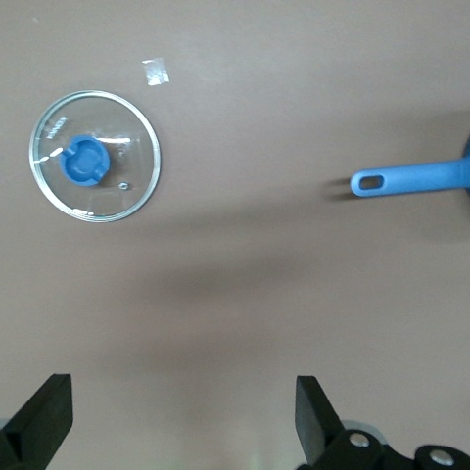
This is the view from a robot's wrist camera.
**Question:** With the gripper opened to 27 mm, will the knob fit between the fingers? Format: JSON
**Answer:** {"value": false}

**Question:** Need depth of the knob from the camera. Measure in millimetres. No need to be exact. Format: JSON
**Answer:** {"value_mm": 461}

